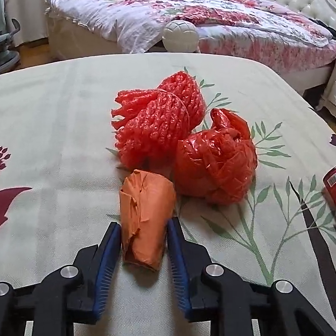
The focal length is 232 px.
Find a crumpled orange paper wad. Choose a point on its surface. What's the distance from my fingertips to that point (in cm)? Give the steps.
Where the fingertips would meet: pixel (140, 231), depth ≈ 13.1 cm
Crumpled orange paper wad: pixel (145, 214), depth ≈ 11.7 cm
Forward = object depth − fingertip depth = 11.7 − 13.1 = -1.4 cm
Right of the fingertips ≈ 0.2 cm
Down from the fingertips ≈ -1.2 cm
Total distance = √(forward² + right² + down²) = √((-1.4)² + 0.2² + (-1.2)²) = 1.9 cm
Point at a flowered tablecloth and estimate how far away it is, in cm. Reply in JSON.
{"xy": [7, 113], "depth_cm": 21.9}
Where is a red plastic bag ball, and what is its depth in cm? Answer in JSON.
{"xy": [215, 162], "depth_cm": 12.1}
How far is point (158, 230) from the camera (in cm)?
11.5
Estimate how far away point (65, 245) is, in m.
0.12
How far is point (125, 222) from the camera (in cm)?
11.7
